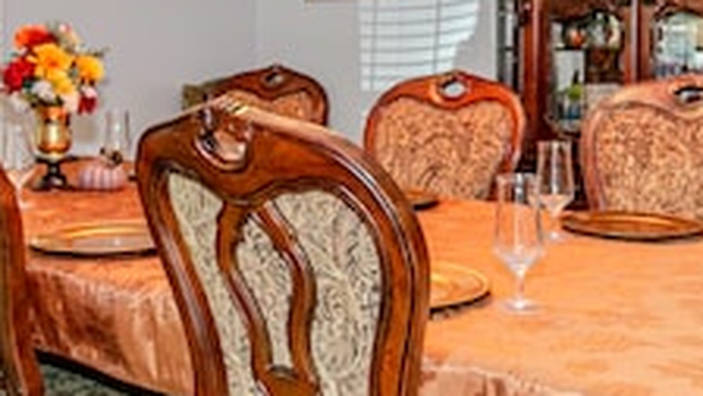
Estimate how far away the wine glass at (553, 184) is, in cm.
167.9
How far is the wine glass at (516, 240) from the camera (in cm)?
147.0
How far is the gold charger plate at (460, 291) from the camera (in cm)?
157.5
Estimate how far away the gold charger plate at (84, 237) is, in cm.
192.2
